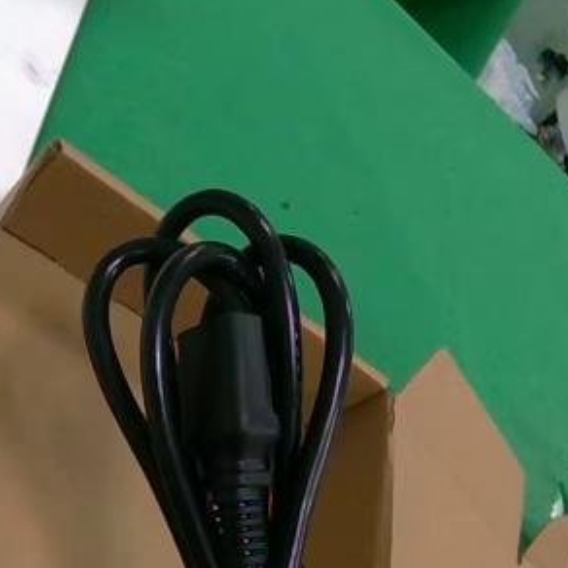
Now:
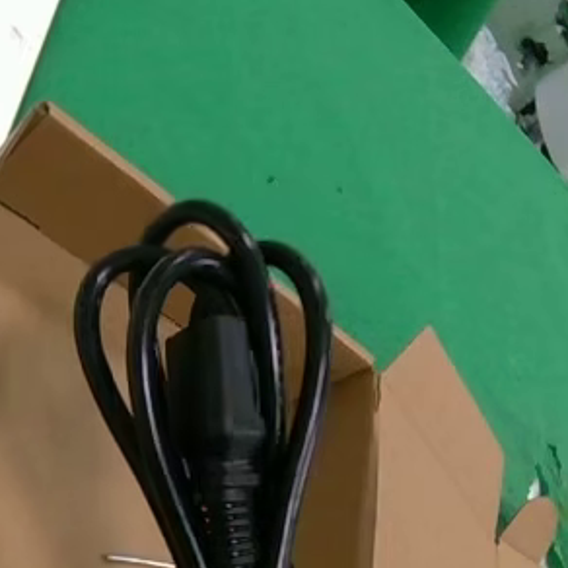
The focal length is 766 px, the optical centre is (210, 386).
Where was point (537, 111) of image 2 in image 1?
[559, 122]
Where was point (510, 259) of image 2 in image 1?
[529, 275]
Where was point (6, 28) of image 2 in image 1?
[19, 63]
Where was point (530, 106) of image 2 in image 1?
[551, 117]
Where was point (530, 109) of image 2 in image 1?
[551, 121]
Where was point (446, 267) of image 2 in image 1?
[463, 285]
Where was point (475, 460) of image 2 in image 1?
[495, 479]
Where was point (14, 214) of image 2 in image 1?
[31, 247]
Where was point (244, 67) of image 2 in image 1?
[256, 94]
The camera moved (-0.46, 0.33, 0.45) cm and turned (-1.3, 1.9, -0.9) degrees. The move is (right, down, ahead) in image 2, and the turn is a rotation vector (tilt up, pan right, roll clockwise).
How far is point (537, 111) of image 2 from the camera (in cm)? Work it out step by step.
In image 1: (559, 122)
Lens distortion: small
Without the rotation = (559, 122) rotated by (1.3, -1.9, 0.9) degrees = (536, 112)
Disparity in x = 536 - 537 = -1 px, too small to triangulate
Depth ≈ 284.3 cm
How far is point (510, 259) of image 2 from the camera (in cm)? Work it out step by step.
In image 1: (529, 275)
Lens distortion: small
Without the rotation = (529, 275) rotated by (1.3, -1.9, 0.9) degrees = (502, 264)
Disparity in x = 502 - 510 = -8 px, too small to triangulate
Depth ≈ 61.5 cm
